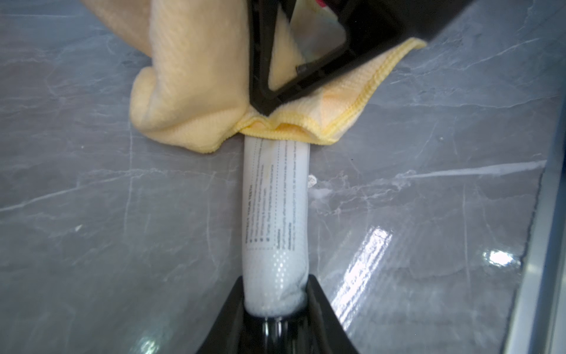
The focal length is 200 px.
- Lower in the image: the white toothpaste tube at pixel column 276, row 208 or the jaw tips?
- The jaw tips are lower in the image.
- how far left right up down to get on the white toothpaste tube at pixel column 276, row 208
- About 0.1 centimeters left and 3.4 centimeters up.
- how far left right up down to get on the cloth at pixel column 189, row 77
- About 3.5 centimeters left and 8.4 centimeters up.
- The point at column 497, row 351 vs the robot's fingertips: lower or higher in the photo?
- The point at column 497, row 351 is lower in the photo.
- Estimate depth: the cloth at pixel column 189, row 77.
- Roughly 8.0 centimeters from the viewpoint.
